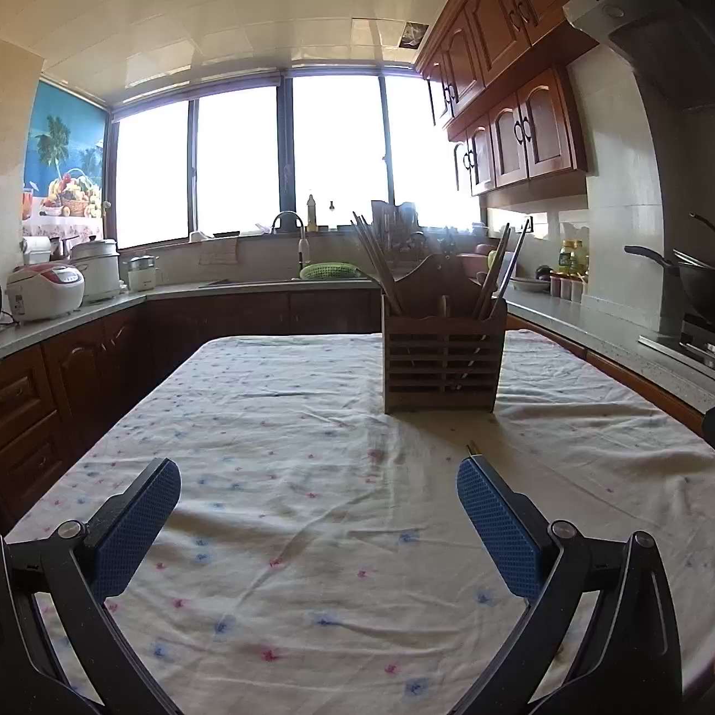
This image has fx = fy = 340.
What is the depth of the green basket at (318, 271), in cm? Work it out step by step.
True span ~ 27.7 cm
Edge pixels: (300, 272), (358, 270)
Span in the image = sqrt((358 - 300)**2 + (272 - 270)**2) = 58 px
Distance from the camera = focal length * true span / span in the image = 340 * 27.7 / 58 = 162.4 cm
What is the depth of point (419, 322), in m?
0.35
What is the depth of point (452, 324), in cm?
35.0
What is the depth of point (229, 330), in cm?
150.5
